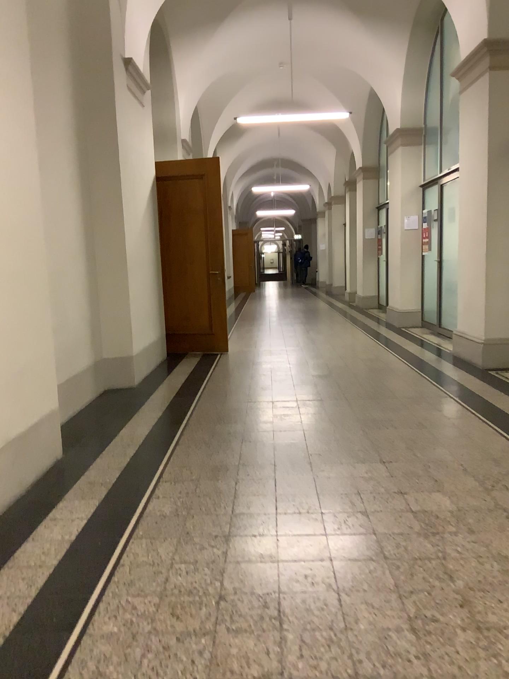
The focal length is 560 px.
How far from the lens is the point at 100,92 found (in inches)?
195

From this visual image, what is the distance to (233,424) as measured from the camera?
3848 millimetres

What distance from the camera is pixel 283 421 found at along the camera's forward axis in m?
3.88

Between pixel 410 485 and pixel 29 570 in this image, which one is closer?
pixel 29 570

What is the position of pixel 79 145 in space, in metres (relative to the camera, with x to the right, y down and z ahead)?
(-1.51, -1.61, 4.88)

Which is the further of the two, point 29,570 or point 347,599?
point 29,570

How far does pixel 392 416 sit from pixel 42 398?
2307 mm

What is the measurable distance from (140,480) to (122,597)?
1041mm

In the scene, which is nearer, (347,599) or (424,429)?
(347,599)

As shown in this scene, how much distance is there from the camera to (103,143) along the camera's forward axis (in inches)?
195

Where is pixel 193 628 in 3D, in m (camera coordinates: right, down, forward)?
(-0.18, 0.91, 1.74)

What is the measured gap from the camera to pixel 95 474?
9.93 feet

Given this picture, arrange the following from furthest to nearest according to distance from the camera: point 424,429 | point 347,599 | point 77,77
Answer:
point 77,77 > point 424,429 > point 347,599

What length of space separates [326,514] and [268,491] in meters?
0.38

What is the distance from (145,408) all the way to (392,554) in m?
2.61

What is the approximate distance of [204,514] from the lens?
252 centimetres

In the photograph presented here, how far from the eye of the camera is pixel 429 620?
68.1 inches

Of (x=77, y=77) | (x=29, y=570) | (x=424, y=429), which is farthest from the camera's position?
(x=77, y=77)

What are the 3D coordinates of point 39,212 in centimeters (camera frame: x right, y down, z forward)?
(-120, -67, 316)

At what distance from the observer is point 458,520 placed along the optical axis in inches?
93.3

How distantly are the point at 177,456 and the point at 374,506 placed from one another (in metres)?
1.24

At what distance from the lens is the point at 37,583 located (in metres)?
2.01

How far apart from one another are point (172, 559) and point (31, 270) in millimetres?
1676
